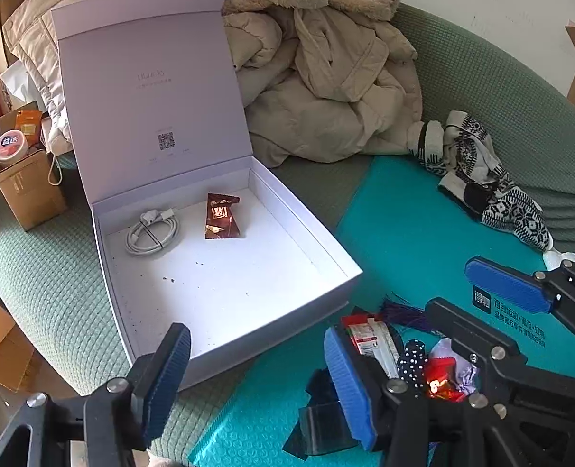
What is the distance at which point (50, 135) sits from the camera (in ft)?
0.99

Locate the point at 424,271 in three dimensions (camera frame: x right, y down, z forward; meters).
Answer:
(0.227, 0.060, 0.440)

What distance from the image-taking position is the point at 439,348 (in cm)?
32.7

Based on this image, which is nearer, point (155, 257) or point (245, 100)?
point (155, 257)

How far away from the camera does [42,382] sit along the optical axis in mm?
560

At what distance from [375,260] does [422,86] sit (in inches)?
21.22

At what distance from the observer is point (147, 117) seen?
0.36 m

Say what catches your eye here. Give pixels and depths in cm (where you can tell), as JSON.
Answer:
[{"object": "brown snack packet", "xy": [221, 222], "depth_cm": 42.5}, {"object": "red-and-white wrapper", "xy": [372, 342], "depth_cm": 32.8}, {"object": "open white box", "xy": [238, 291], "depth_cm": 36.2}, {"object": "teal mat", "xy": [395, 238], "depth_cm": 48.1}, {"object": "coiled white cable", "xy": [154, 238]}, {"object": "jar", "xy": [10, 147]}]

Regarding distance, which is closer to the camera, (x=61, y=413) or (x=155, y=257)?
(x=61, y=413)

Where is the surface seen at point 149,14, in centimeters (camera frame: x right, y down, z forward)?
(-19.8, -34.2, 31.5)

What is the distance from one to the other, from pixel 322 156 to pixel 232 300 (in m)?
0.37

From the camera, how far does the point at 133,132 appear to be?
0.35 meters

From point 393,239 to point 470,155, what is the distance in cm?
38.1

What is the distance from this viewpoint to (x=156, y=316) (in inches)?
12.49

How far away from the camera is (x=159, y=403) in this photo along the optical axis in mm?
69

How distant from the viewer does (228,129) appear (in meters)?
0.43

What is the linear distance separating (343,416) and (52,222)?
523 mm

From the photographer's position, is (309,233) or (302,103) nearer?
(309,233)
